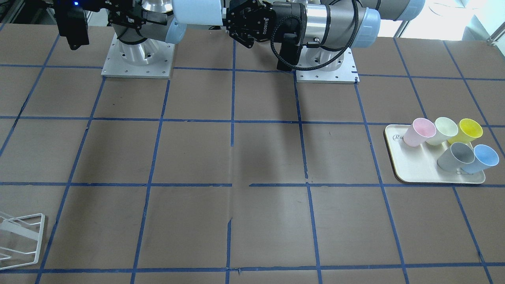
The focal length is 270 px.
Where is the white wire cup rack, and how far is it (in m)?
(20, 238), 0.733 m
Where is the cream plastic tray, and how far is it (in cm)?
(419, 163), 91.4 cm
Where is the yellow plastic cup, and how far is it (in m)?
(468, 130), 0.930 m
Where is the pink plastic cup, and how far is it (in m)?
(421, 129), 0.936 m
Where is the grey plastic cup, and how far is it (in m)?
(459, 155), 0.887 m
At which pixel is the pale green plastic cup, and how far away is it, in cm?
(446, 127), 93.1 cm
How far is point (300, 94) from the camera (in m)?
1.045
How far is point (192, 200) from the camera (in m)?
0.824
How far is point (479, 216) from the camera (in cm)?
83.5
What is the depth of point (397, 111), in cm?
102.8
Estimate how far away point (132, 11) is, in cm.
49.8
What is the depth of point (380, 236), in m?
0.795
